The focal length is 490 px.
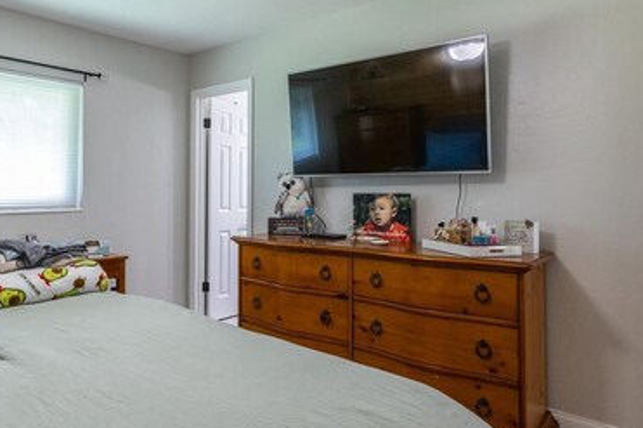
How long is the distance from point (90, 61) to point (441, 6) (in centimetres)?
244

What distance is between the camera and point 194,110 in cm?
415

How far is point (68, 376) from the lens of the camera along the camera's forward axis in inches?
45.4

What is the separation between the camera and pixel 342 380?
1272 mm

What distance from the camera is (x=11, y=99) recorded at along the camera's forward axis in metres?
2.94

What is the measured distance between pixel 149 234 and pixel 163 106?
1.11 metres

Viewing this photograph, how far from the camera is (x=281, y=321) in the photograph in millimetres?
2956

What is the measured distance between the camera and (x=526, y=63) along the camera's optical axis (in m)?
2.75

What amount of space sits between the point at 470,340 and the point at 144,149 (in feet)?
9.16

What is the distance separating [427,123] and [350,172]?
0.56m

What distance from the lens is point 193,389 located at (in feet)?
3.72

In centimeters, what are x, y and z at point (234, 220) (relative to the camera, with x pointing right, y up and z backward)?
(-85, -6, -456)

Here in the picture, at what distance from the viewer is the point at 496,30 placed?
281 centimetres

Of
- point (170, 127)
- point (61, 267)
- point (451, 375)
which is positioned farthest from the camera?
point (170, 127)

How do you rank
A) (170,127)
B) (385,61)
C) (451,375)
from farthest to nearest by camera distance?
(170,127) > (385,61) > (451,375)

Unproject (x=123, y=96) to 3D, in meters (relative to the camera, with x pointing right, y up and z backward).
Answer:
(-1.58, 0.95, -3.64)

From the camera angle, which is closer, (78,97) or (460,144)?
(460,144)

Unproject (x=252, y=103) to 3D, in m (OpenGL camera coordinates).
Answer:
(-0.56, 0.88, -3.78)

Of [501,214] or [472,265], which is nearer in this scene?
[472,265]

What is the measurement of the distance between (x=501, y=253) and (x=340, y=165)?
3.79 feet

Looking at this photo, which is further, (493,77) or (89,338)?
(493,77)

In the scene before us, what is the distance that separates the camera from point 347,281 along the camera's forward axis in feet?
8.79

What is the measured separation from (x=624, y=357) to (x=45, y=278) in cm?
267
